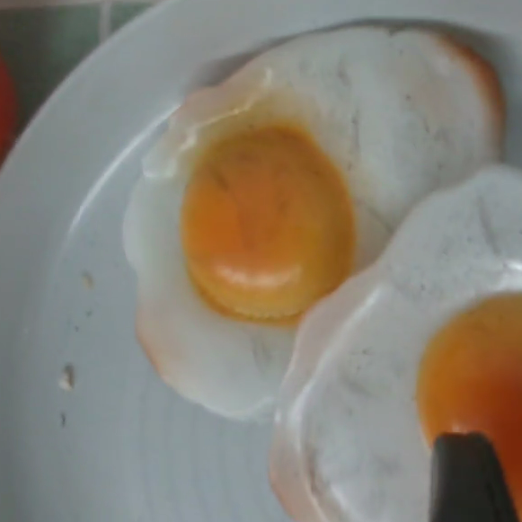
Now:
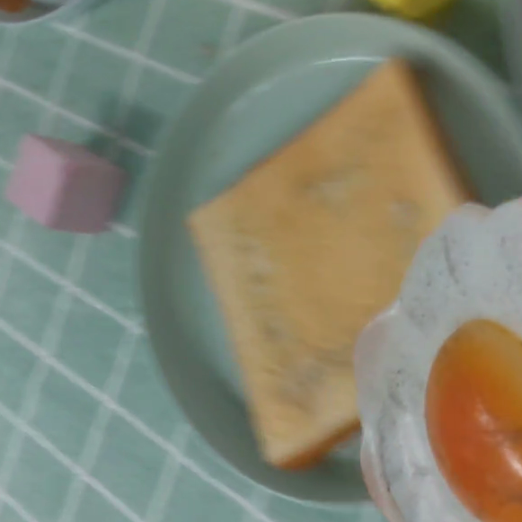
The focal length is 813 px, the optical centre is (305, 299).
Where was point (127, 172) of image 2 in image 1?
out of view
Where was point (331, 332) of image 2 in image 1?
out of view
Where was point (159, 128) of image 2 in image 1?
out of view
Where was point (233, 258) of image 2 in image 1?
out of view
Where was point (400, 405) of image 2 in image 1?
moved
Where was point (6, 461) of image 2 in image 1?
out of view
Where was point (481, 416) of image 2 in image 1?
moved
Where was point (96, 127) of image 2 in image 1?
out of view
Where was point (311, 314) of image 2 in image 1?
out of view
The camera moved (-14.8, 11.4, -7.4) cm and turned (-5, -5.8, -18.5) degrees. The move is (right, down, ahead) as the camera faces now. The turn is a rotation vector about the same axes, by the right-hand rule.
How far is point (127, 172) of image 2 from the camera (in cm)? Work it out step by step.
Match in image 1: out of view, so can't triangulate
Depth by eye ≈ 40.7 cm
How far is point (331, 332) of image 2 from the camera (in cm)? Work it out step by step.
Match in image 1: out of view, so can't triangulate
Depth by eye ≈ 28.9 cm
